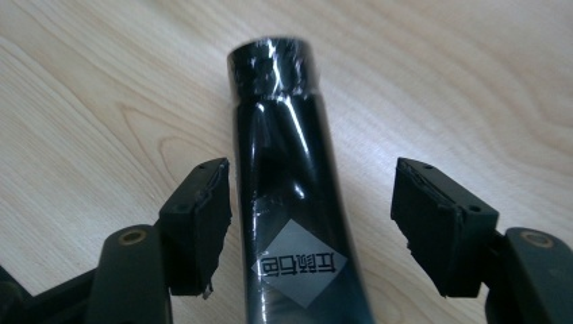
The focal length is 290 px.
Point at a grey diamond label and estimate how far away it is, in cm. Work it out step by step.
Position in the image: (299, 263)
Opposite edges: (270, 244), (327, 285)
Size in the image = √((327 − 270)² + (285 − 244)²) = 70 px
True size ≈ 2.6 cm
Distance = focal length × true size / size in the image = 290 × 2.6 / 70 = 10.8 cm
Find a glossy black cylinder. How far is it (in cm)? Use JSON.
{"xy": [304, 289], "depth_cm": 10.8}
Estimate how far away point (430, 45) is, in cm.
14.8
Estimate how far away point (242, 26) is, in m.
0.15
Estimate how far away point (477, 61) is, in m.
0.15
